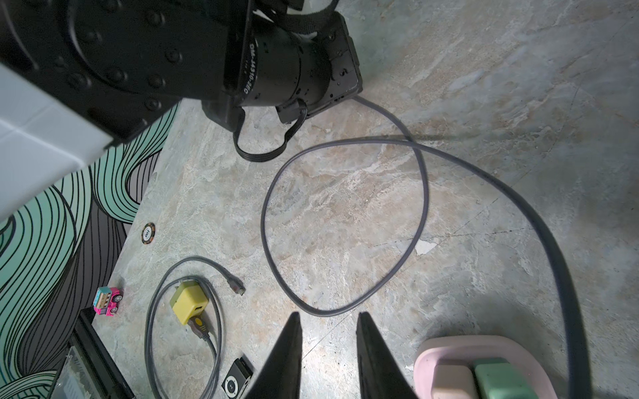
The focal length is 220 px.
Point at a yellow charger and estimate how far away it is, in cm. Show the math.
Position in the image: (189, 303)
Endpoints: (178, 286), (197, 315)
Span in pixels = √((197 - 178)² + (315 - 286)²) = 35 px
Actual span ≈ 5.1 cm
Distance = focal length × actual span / span in pixels = 220 × 5.1 / 35 = 32.1 cm
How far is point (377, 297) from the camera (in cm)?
24.9
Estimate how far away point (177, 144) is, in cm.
47.6
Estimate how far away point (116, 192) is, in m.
0.486
